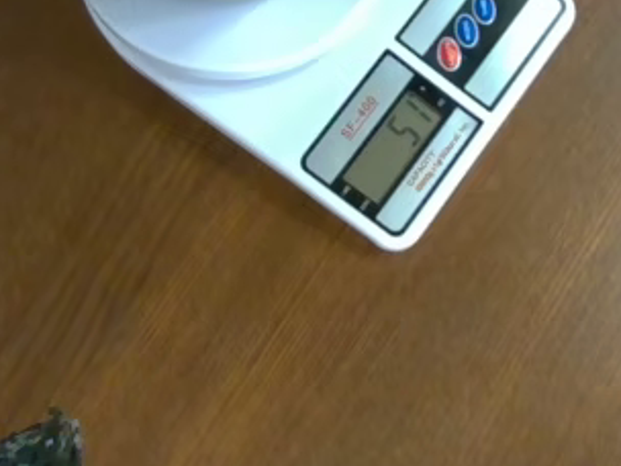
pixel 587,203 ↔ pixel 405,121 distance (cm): 9.6
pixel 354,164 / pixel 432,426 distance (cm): 12.2
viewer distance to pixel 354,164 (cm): 29.5
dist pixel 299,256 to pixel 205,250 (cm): 4.3
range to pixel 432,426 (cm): 29.2
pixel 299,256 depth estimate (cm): 31.1
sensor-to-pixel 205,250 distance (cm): 31.6
